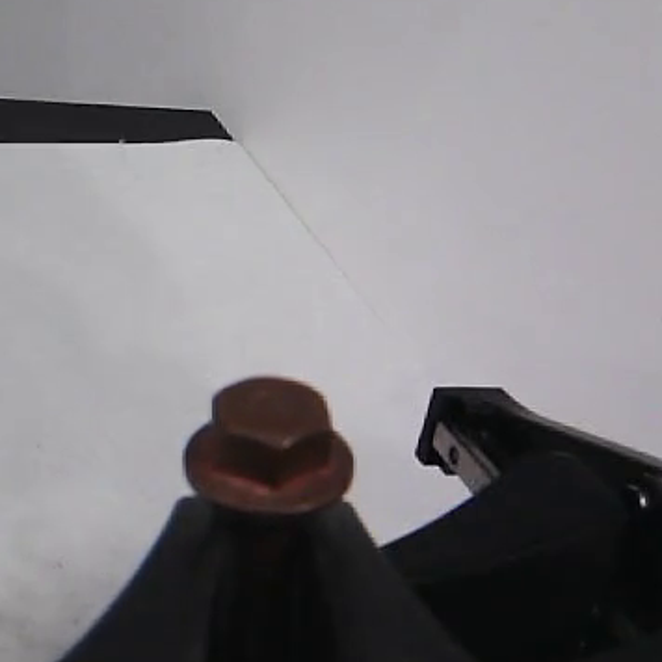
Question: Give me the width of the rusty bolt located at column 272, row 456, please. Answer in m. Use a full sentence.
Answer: In reality, the rusty bolt located at column 272, row 456 is 0.018 m wide.

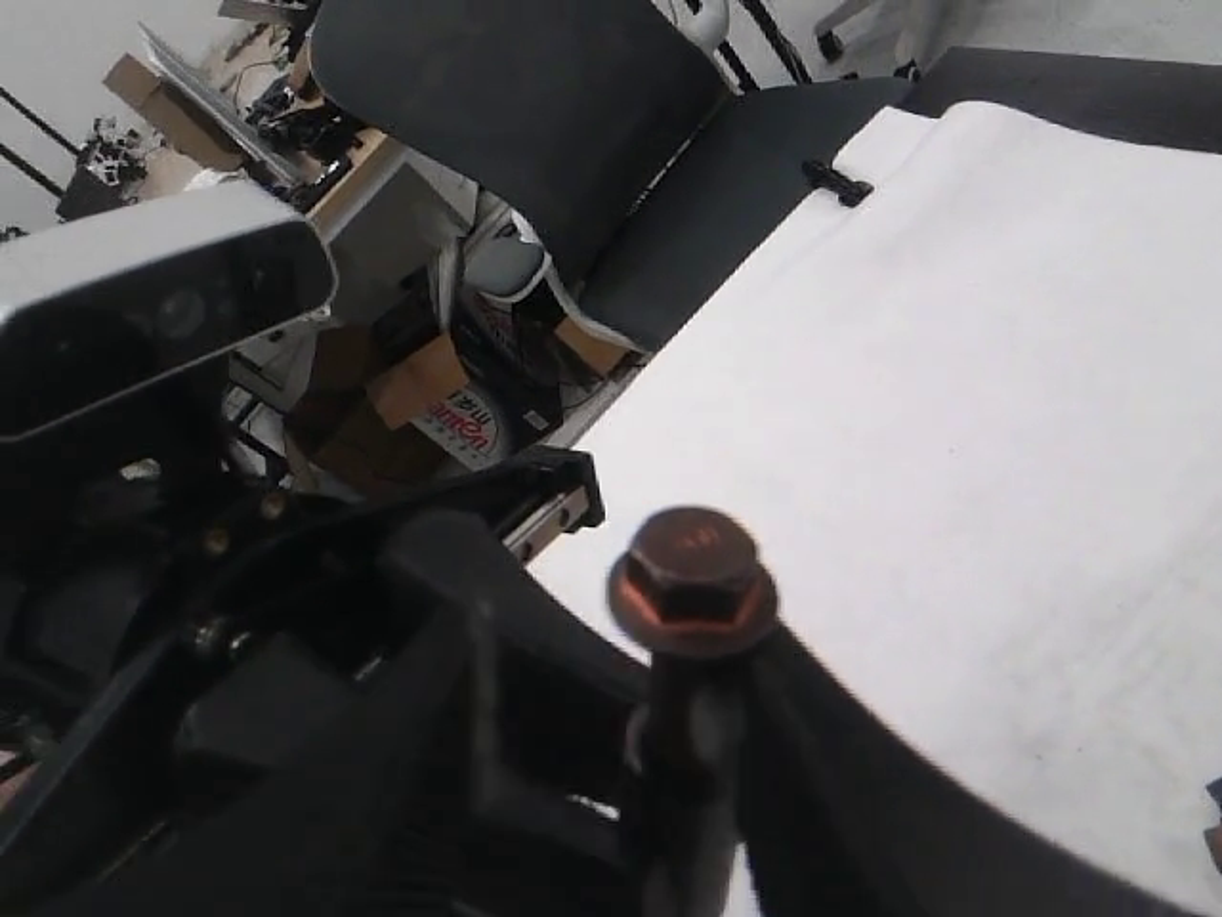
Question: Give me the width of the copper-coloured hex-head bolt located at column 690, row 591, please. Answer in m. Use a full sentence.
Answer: In reality, the copper-coloured hex-head bolt located at column 690, row 591 is 0.018 m wide.

